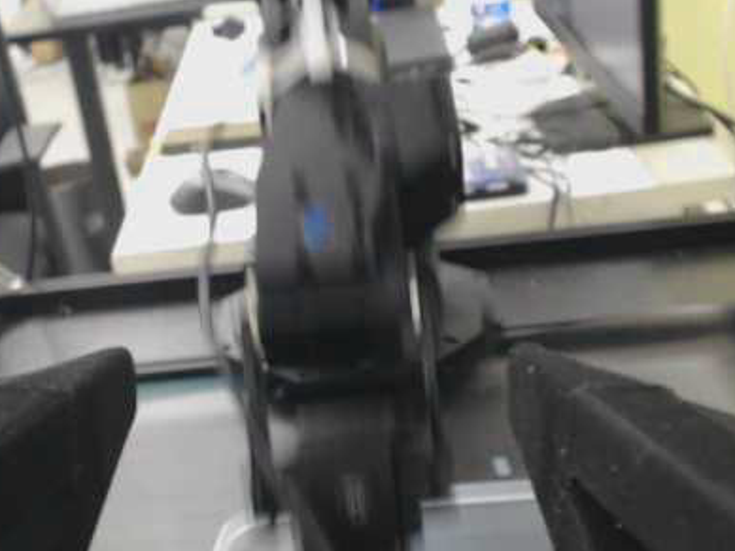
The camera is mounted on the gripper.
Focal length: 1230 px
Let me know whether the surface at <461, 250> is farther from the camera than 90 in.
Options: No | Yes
No

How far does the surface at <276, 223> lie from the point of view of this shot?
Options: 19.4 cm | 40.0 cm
40.0 cm

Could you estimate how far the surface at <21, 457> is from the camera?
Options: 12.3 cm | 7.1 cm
12.3 cm

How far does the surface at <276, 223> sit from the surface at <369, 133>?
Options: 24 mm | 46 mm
46 mm

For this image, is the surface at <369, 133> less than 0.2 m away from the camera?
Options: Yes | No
No

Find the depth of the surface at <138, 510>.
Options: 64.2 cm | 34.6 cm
64.2 cm

